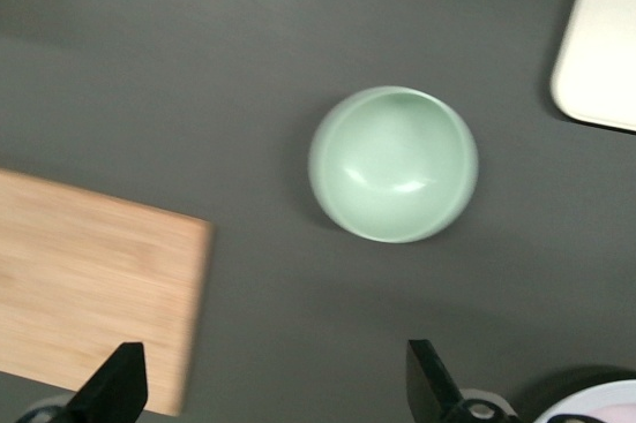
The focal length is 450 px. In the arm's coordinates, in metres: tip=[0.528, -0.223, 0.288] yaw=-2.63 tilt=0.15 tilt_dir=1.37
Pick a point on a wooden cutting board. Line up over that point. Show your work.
Wooden cutting board: pixel (54, 273)
Spot straight below the gripper: (324, 203)
Error right in the picture ≈ -0.293 m
Error up in the picture ≈ -0.076 m
Picture right, in the arm's axes = (cos(yaw), sin(yaw)) = (cos(-2.63), sin(-2.63)) = (-0.872, -0.490)
Picture up, in the arm's axes = (-sin(yaw), cos(yaw)) = (0.490, -0.872)
Move = error right × picture right + error up × picture up = -0.293 × (-0.872, -0.490) + (-0.076) × (0.490, -0.872) = (0.218, 0.210) m
Target = tip + move = (0.528, -0.223) + (0.218, 0.210) = (0.746, -0.013) m
Distance to move = √(0.218² + 0.210²) = 0.303 m
Lined up to begin with (within 0.02 m)? 0.303 ≥ 0.02, so no
